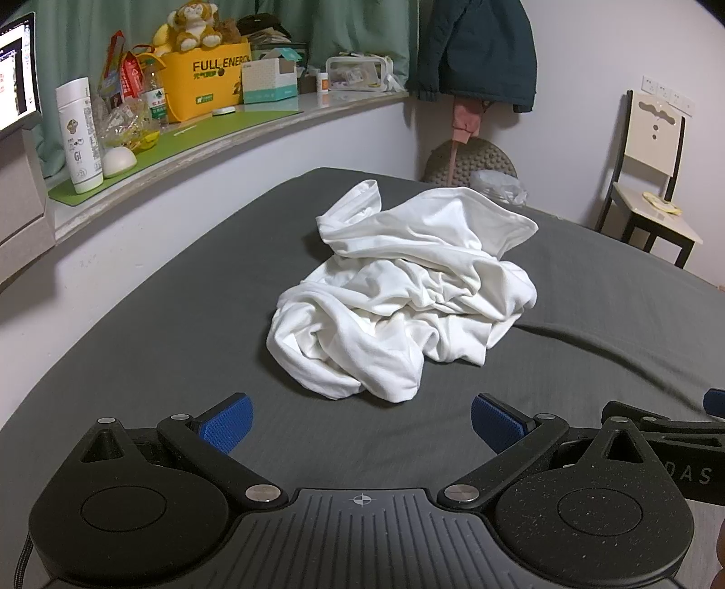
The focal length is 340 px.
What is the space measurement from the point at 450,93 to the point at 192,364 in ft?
4.574

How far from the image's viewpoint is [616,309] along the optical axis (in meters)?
0.444

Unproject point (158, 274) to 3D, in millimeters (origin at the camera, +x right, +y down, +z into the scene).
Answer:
(-327, -65, 468)

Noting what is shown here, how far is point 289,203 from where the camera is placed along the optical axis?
654 millimetres

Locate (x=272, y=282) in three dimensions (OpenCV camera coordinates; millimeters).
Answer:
(-128, -46, 459)

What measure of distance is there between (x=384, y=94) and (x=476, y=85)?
400 millimetres

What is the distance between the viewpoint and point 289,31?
108.0cm

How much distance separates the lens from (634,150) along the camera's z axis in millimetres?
1176

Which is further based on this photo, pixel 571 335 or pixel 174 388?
pixel 571 335

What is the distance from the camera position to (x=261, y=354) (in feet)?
1.193

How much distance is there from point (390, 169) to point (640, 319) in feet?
3.965

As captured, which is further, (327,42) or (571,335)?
(327,42)

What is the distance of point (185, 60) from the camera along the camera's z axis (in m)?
0.659

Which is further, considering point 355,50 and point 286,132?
point 355,50

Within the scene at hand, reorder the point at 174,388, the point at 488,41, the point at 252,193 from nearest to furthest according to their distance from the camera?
the point at 174,388, the point at 252,193, the point at 488,41

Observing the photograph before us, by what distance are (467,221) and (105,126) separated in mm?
670

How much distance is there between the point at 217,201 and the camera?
1.887 ft

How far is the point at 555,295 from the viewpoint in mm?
459

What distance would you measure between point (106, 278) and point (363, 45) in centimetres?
128.8

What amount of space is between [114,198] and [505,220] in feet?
1.726

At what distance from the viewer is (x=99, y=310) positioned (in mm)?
394

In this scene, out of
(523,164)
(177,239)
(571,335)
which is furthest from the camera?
(523,164)

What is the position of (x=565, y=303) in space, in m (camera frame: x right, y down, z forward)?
(0.294, -0.018, 0.446)
